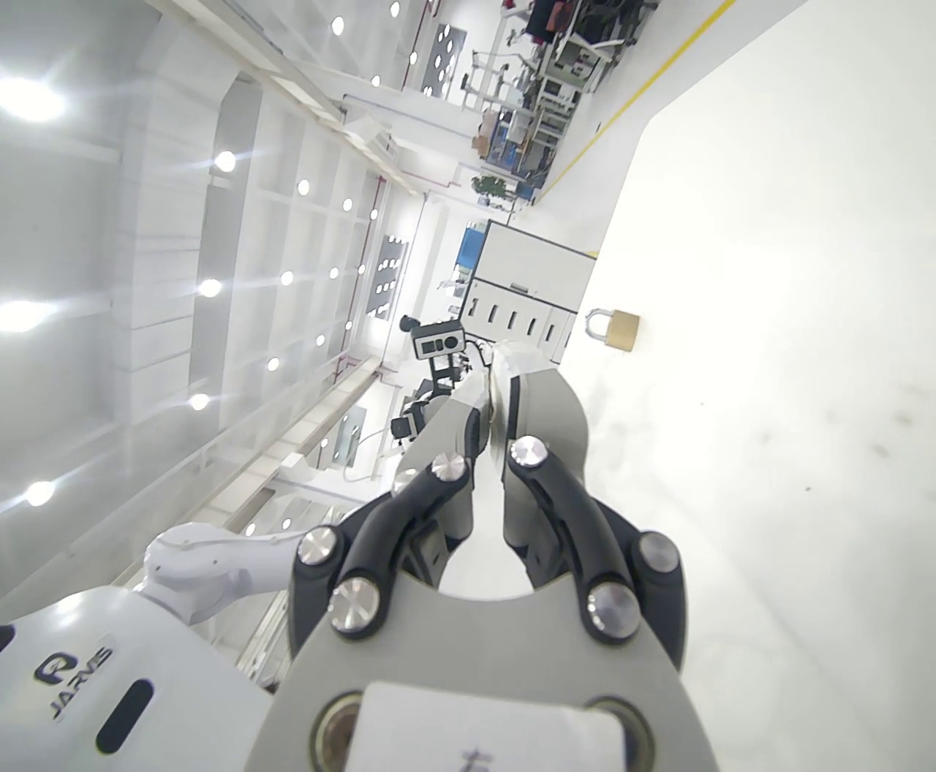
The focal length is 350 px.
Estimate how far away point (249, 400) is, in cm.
494.7
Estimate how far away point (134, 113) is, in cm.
246.5
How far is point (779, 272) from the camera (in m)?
0.232
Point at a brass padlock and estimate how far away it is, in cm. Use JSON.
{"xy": [622, 325], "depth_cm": 41.3}
